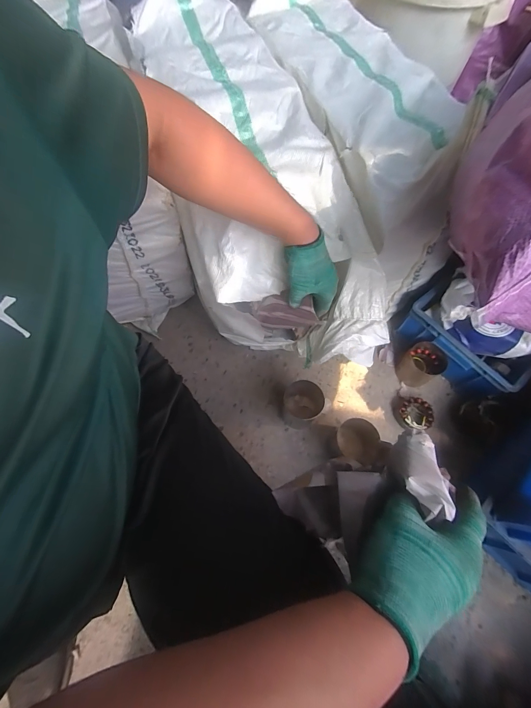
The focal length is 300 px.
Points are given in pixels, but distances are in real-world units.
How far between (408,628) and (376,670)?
0.036m

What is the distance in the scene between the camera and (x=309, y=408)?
788 mm

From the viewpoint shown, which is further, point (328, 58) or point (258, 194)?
point (328, 58)

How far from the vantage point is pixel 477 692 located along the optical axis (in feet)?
1.876

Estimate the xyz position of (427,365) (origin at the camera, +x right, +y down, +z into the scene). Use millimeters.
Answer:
(430, 32, 792)

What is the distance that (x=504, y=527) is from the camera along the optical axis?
0.551 metres

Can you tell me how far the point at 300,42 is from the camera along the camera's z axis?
0.631 m

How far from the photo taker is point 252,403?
80.4 cm

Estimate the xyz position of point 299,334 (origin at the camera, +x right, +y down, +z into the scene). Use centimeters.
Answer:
(8.5, -4.8, 73.3)

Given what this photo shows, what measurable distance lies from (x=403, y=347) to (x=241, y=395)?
0.468 metres

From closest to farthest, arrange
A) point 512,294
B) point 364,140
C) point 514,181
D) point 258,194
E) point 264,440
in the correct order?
point 512,294 < point 514,181 < point 258,194 < point 364,140 < point 264,440

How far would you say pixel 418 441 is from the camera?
28.5cm

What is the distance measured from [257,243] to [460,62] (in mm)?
849

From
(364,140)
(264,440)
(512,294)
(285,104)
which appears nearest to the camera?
(512,294)

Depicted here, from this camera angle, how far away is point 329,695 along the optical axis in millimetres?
174

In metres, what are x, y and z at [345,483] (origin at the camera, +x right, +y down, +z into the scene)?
(0.084, 0.136, 0.314)

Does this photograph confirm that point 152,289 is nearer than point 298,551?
No

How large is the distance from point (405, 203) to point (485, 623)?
0.845m

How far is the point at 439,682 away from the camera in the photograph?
588 millimetres

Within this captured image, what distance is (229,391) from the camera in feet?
2.682

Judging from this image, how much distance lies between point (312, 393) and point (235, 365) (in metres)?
0.227

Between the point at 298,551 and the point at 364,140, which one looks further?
the point at 364,140

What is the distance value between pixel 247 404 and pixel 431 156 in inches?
25.30
